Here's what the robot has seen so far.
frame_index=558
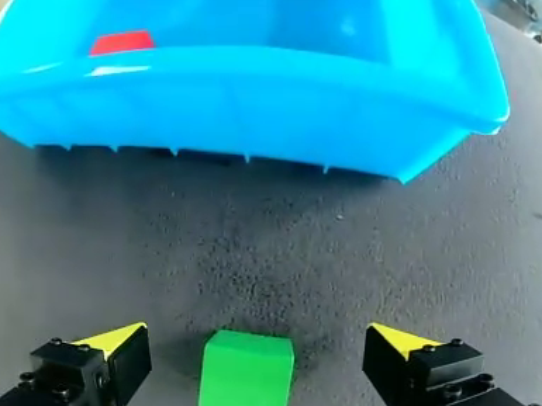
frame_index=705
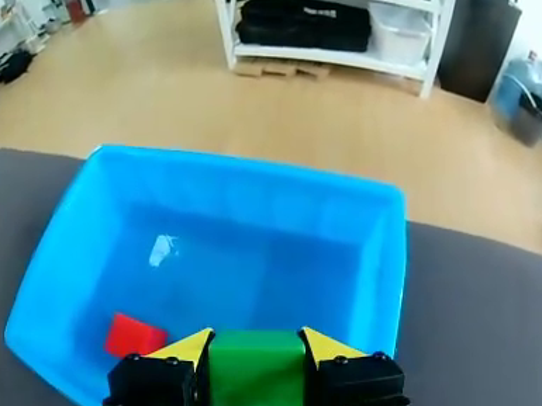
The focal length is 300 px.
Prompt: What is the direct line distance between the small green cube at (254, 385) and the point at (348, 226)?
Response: Approx. 13.7 centimetres.

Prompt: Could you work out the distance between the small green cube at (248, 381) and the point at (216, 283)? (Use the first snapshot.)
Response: Approx. 4.7 centimetres.

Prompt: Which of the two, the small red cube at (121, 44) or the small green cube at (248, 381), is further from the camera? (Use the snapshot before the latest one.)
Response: The small red cube.

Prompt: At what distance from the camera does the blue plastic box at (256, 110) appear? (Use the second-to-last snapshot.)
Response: Approx. 9.0 centimetres.

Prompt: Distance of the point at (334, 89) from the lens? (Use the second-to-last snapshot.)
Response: Approx. 6.8 centimetres.

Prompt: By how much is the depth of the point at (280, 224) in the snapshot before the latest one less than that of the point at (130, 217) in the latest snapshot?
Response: 12.0 centimetres.

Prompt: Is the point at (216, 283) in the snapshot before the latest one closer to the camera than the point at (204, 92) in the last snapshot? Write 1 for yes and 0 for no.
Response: 1

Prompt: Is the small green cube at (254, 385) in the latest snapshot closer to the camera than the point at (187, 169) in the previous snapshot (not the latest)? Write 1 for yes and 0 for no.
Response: 1

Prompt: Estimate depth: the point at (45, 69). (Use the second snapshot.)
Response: Approx. 216.2 centimetres.

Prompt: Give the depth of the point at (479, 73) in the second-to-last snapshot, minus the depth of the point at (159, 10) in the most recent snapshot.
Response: -238.1 centimetres.

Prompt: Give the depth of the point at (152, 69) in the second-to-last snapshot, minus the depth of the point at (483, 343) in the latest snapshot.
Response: -10.2 centimetres.

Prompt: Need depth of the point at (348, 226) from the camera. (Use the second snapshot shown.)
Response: Approx. 20.3 centimetres.

